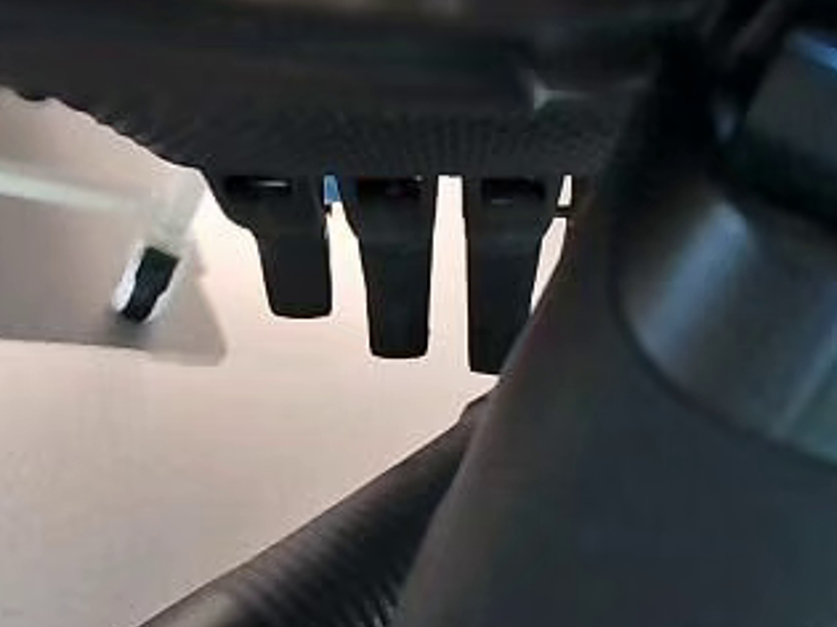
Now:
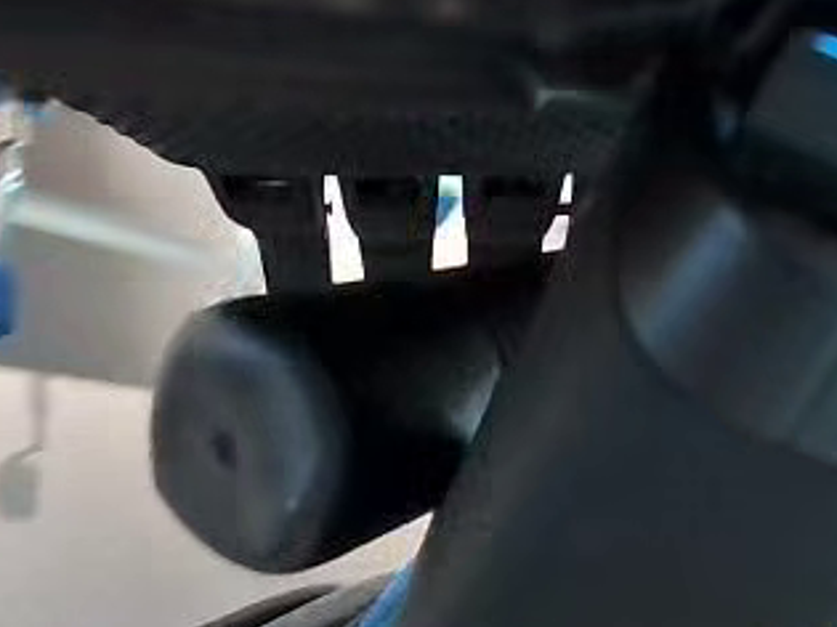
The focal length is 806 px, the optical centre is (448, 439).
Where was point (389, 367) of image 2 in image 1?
moved
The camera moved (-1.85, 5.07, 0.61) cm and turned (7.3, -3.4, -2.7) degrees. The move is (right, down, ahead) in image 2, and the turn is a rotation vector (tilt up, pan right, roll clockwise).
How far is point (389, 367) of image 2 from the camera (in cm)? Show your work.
Same point in image 1: it moved, so can't triangulate
Estimated depth ≈ 9.1 cm
